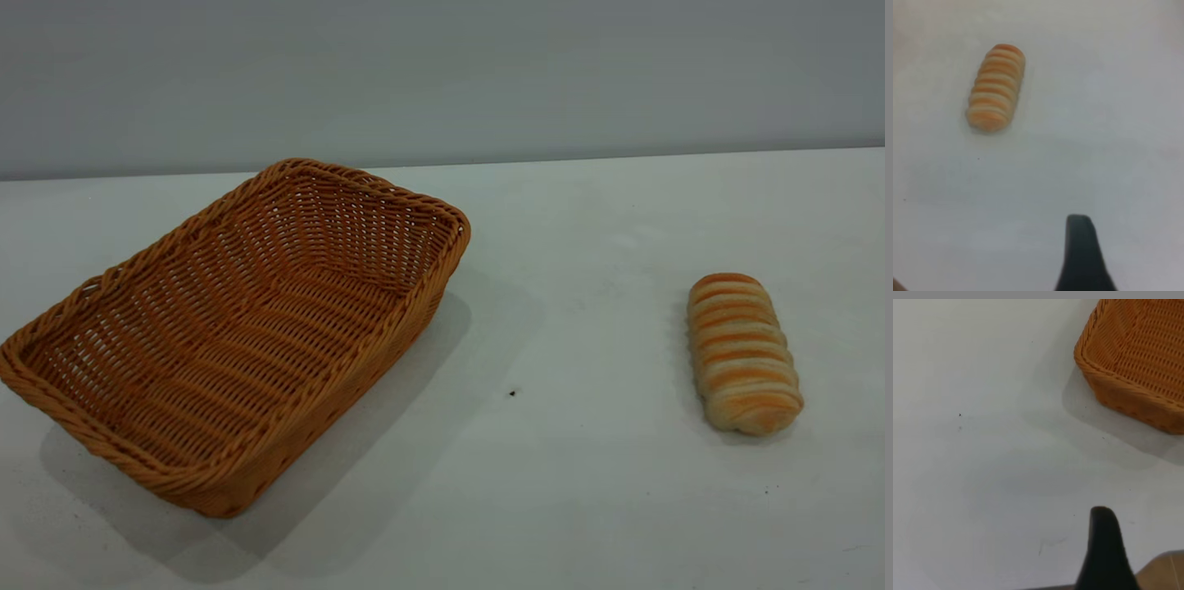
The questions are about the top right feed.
**Question:** For a two-finger grasp, how wide is the bread at column 996, row 86?
**Answer:** The breadth of the bread at column 996, row 86 is about 2.5 inches.

**Question:** longest dimension the bread at column 996, row 86
**Answer:** The overall length of the bread at column 996, row 86 works out to 5.2 inches.

**Question:** Please tell me the depth of the bread at column 996, row 86 as seen from the camera.
**Answer:** The camera is separated from the bread at column 996, row 86 by 19.4 inches.

